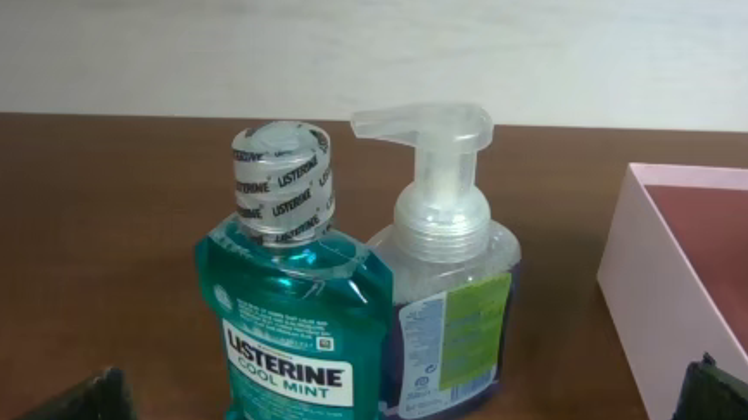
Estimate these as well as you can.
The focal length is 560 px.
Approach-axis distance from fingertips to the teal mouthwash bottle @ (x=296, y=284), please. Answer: 8 cm
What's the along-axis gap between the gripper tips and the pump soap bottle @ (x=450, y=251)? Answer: 13 cm
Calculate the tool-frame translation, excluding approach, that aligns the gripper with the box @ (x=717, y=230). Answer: 20 cm right; 11 cm down
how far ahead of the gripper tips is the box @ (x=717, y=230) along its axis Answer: 25 cm
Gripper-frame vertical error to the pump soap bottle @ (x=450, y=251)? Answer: 5 cm down
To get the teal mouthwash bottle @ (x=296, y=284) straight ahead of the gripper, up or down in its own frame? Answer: down
